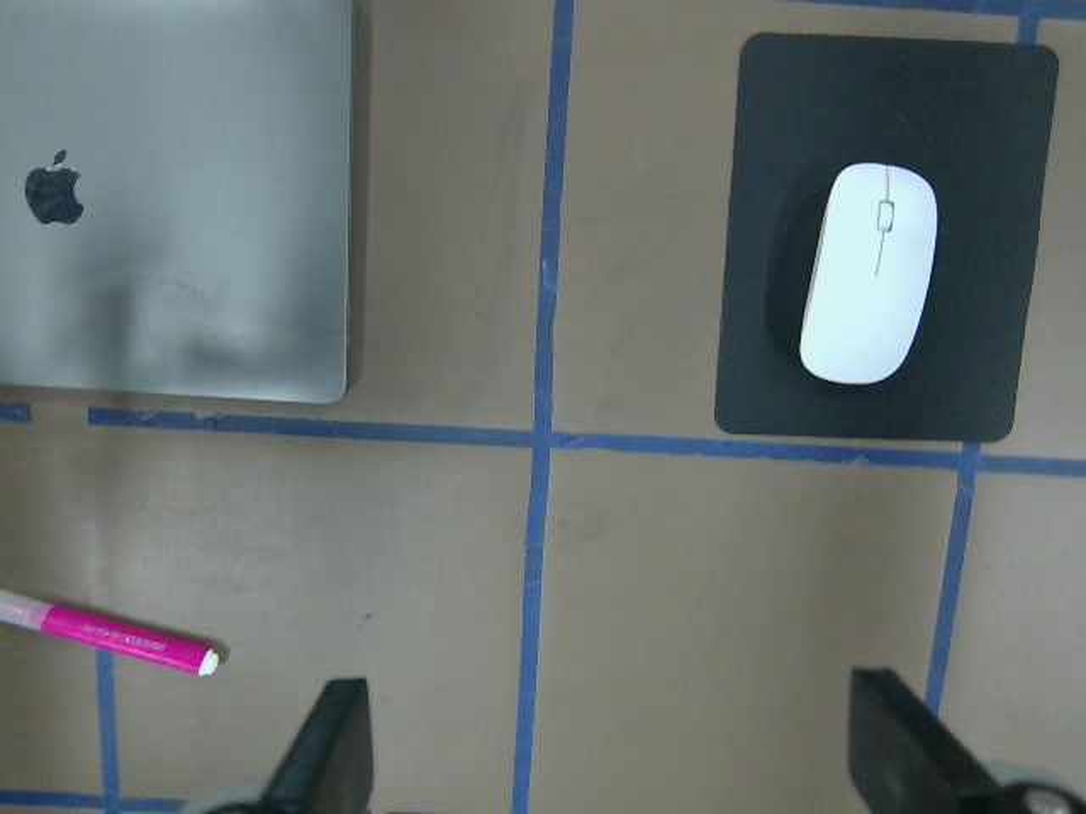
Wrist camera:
Q: How wide should I open the fingers to get around the mouse near (879, 221), in m? Answer in JSON.
A: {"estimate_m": 0.058}
Q: depth from camera for the mouse near (879, 221)
Answer in m. Answer in JSON.
A: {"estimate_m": 0.394}
